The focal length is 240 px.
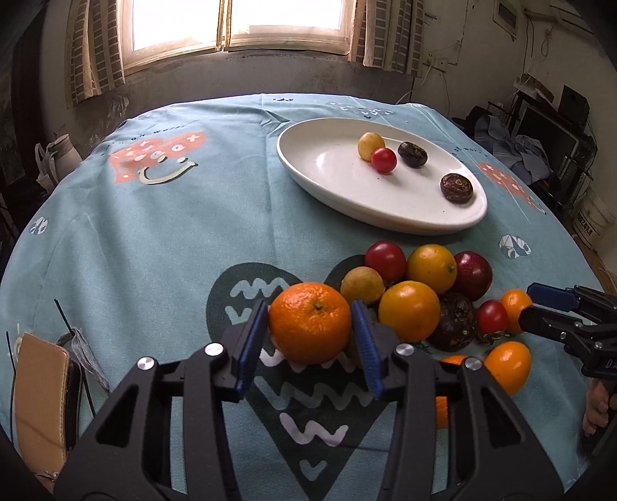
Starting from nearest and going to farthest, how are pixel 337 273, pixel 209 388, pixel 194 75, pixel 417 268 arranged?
pixel 209 388, pixel 417 268, pixel 337 273, pixel 194 75

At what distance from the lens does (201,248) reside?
16.9cm

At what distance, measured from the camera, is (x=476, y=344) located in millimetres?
129

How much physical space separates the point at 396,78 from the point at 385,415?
124.5cm

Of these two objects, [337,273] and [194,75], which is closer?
[337,273]

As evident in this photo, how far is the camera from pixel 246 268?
163mm

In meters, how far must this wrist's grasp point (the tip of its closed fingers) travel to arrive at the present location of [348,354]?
0.037

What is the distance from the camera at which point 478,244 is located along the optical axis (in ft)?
0.666

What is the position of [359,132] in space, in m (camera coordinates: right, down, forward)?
(0.079, -0.171, 0.327)

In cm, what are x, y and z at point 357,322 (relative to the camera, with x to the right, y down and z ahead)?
(2.3, 3.6, 10.4)

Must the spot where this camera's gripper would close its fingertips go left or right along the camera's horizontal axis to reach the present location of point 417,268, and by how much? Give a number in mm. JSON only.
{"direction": "right", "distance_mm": 73}

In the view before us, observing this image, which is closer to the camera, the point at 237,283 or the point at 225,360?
the point at 225,360

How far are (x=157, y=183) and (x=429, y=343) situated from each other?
0.289 m

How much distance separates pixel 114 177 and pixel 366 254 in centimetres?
29.9

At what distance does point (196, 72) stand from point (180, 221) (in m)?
0.977

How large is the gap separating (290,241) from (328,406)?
122mm

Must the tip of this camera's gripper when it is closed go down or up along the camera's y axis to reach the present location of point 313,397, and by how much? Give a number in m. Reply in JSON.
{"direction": "down", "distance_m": 0.046}

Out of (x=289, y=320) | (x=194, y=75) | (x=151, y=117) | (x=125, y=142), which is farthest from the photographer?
(x=194, y=75)

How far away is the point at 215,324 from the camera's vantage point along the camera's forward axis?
5.11 inches

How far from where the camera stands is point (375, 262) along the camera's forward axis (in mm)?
158

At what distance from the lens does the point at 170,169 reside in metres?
0.233

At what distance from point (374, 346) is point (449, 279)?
0.292ft

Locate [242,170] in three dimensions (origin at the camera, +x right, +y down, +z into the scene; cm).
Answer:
(-7.2, -8.1, 24.4)

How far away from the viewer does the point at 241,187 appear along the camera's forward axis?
22.5 centimetres

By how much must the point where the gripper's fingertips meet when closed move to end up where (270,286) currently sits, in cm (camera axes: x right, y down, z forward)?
(-2.5, -0.7, 2.4)

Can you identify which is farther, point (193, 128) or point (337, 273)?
point (193, 128)

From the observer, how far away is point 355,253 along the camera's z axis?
0.181 metres
